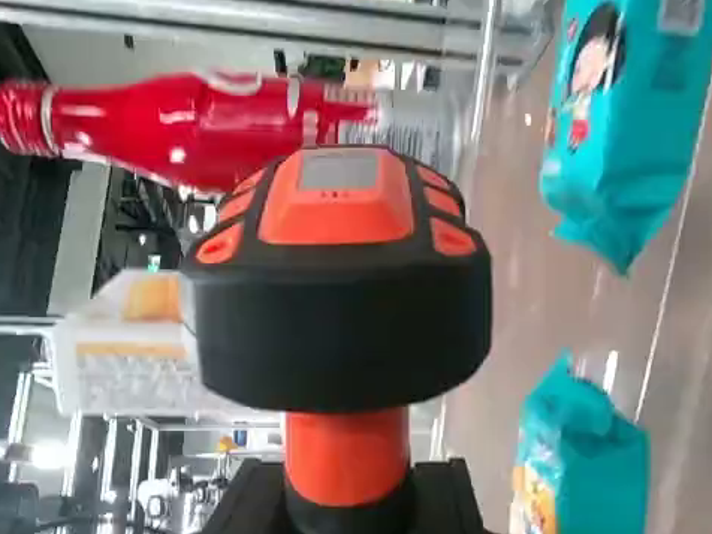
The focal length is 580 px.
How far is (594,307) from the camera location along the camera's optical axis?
16.24 inches

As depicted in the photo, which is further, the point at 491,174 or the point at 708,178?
the point at 491,174

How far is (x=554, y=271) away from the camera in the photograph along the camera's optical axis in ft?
1.581

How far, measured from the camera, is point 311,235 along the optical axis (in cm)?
9.6

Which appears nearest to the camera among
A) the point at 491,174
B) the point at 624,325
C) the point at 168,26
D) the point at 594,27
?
the point at 594,27

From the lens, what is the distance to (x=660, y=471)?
1.046 feet

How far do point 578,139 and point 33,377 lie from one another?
238.9 centimetres

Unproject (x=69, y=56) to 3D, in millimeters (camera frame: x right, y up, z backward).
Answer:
(-2558, 1883, -5455)

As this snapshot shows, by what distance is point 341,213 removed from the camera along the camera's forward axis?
0.326 ft

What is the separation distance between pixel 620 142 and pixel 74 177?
6140 millimetres

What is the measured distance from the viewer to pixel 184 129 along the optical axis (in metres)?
0.240

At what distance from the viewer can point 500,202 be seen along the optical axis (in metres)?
0.625

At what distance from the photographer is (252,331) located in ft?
0.285

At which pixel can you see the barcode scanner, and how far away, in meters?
[340, 286], 0.084 meters

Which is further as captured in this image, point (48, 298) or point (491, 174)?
point (48, 298)

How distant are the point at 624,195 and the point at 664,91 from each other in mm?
32

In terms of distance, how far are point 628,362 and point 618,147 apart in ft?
0.773

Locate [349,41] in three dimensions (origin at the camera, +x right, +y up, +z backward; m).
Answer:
(-0.005, 0.205, -0.541)

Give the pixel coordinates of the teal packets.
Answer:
(625,83)
